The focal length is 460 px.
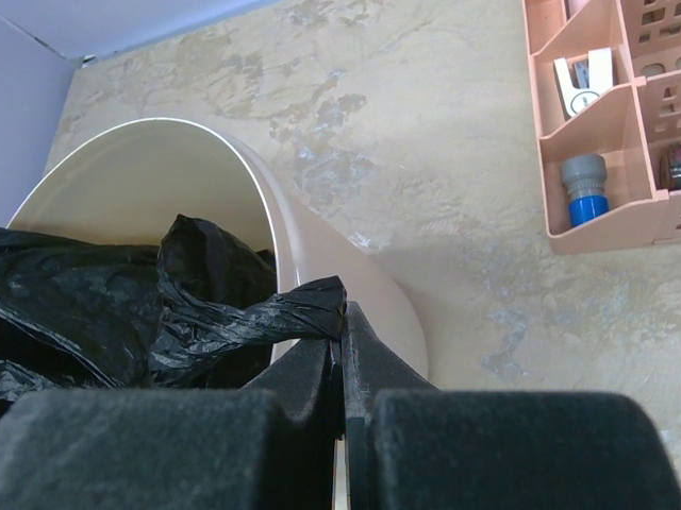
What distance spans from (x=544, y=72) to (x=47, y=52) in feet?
2.80

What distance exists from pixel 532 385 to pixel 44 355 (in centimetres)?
32.5

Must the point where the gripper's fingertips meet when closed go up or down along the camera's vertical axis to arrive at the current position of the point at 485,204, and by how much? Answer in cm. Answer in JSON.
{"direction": "up", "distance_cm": 6.2}

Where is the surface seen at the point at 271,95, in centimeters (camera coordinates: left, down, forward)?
(8.5, -19.8, 57.6)

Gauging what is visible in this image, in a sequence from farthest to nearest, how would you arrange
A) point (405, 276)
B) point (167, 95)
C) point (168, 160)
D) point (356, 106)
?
point (167, 95) > point (356, 106) > point (405, 276) > point (168, 160)

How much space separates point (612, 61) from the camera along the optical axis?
1.120ft

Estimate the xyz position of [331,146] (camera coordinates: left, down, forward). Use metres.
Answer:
(0.010, -0.119, 0.508)

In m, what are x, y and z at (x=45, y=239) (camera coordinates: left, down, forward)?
(0.166, -0.009, 0.260)

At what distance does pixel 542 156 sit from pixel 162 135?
0.28 meters

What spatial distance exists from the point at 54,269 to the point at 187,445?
0.26 meters

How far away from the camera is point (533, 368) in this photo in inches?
13.83

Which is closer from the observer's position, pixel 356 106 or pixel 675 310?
pixel 675 310

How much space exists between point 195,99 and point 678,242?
1.919ft

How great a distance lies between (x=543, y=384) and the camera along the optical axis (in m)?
0.34

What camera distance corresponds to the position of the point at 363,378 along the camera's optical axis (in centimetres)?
8.4

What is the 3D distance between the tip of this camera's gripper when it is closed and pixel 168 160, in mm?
178

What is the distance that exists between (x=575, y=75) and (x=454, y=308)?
207mm

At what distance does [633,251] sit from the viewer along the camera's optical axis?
0.34 m

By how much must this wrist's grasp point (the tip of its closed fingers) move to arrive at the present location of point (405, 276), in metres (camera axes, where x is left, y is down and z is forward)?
(-0.060, 0.002, 0.273)

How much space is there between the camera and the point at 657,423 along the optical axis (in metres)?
0.31

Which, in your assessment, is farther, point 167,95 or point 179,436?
point 167,95

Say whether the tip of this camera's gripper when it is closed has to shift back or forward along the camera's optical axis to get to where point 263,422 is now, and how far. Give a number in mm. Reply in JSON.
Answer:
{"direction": "back", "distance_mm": 115}

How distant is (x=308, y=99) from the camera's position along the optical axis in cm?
54.4

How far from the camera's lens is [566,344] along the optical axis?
345mm

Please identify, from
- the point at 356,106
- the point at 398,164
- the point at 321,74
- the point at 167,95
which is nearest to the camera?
the point at 398,164

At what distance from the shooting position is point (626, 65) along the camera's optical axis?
30.4 cm

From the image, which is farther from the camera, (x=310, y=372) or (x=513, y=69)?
(x=513, y=69)
